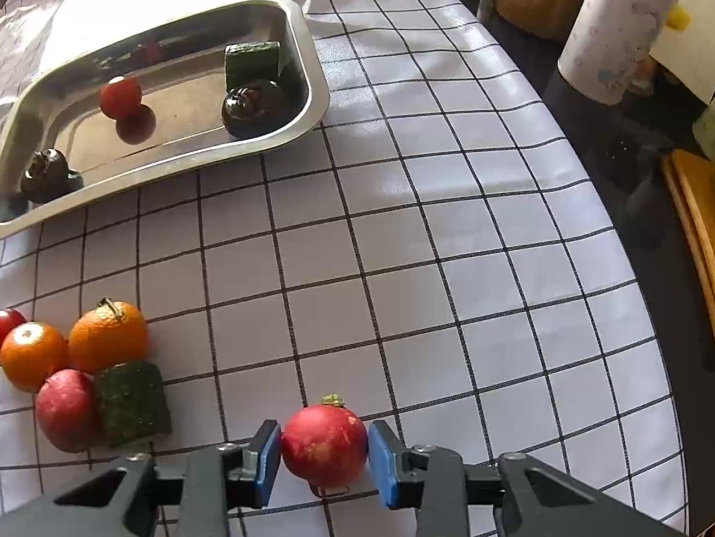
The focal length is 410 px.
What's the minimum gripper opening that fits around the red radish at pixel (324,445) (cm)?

2.8cm

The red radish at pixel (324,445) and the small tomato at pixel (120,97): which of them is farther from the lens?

The small tomato

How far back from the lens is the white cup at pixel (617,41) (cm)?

18.4cm

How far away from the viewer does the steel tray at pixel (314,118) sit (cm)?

20.4cm

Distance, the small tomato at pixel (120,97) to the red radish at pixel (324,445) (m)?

0.277m

